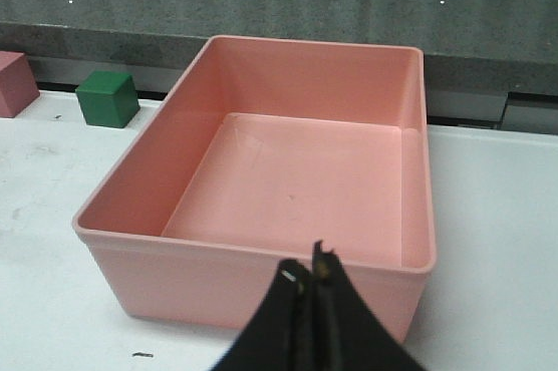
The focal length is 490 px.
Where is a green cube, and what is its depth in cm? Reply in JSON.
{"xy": [106, 95], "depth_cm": 57.2}
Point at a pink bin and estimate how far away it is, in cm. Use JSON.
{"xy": [282, 145], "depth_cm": 56.5}
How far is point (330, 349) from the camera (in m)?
0.08
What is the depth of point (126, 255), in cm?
33.5
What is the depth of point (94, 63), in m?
0.64
